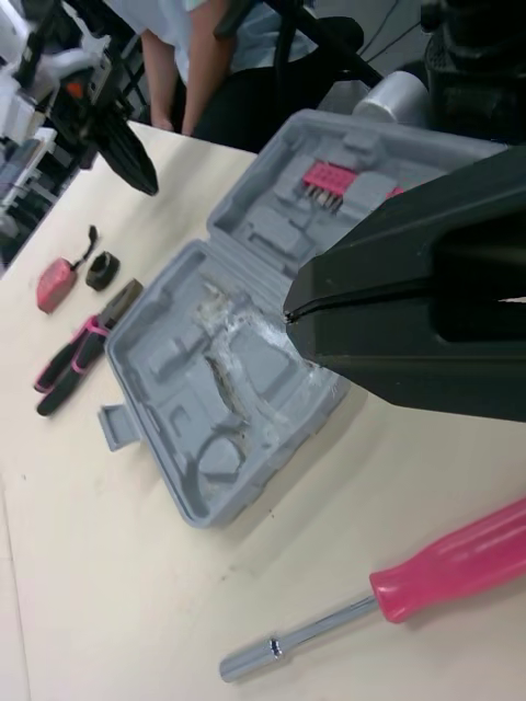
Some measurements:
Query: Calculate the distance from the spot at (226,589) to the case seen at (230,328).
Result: 15.6 centimetres.
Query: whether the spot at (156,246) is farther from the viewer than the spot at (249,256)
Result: Yep.
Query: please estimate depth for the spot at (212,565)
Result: 23.3 centimetres.
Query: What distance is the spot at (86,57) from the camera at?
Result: 33.2 centimetres.
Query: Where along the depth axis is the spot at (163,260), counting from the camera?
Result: 40.6 centimetres.
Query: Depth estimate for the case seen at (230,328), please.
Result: 29.1 centimetres.
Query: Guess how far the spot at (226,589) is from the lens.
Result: 22.2 centimetres.
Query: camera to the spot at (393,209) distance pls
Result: 6.4 centimetres.
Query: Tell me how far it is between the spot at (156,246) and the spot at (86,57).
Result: 16.1 centimetres.
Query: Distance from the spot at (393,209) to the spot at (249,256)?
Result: 23.6 centimetres.
